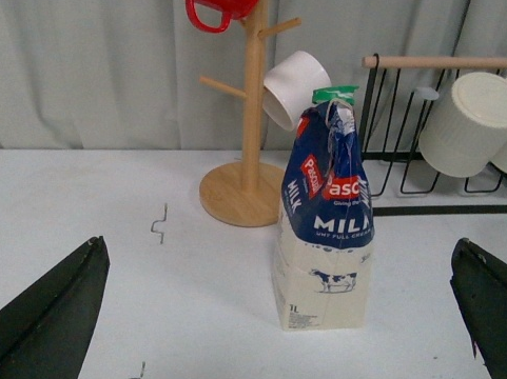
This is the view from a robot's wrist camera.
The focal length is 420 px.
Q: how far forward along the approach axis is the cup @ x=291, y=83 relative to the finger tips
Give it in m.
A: roughly 0.363 meters
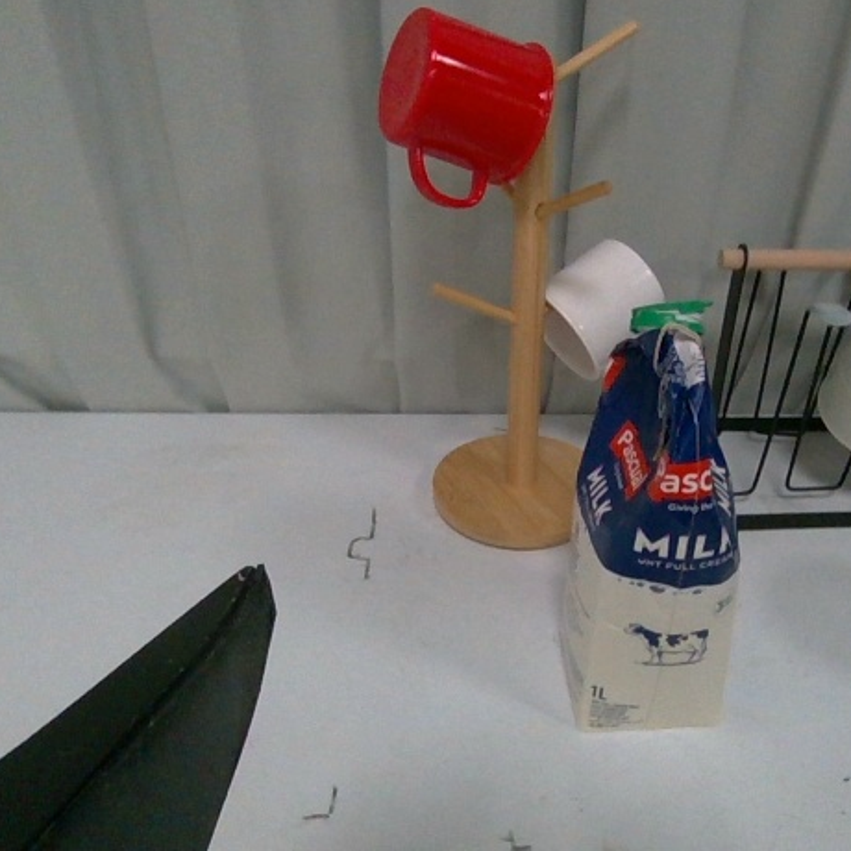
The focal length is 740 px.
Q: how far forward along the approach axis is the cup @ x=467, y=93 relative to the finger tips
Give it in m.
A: roughly 0.313 meters
